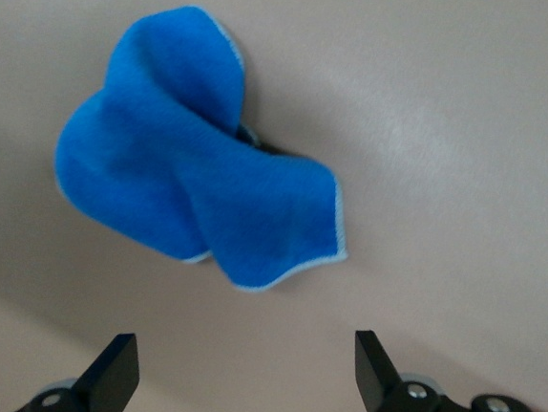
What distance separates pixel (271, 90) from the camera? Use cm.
I'd say 24.4 cm.

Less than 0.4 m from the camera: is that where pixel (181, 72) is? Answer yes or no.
yes

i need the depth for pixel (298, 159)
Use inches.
It's roughly 9.4 in from the lens.

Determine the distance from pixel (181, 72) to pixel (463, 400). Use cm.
Straight line: 30.8 cm.

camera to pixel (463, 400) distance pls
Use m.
The depth is 0.281 m.

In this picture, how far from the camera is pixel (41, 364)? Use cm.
Its depth is about 31.4 cm.

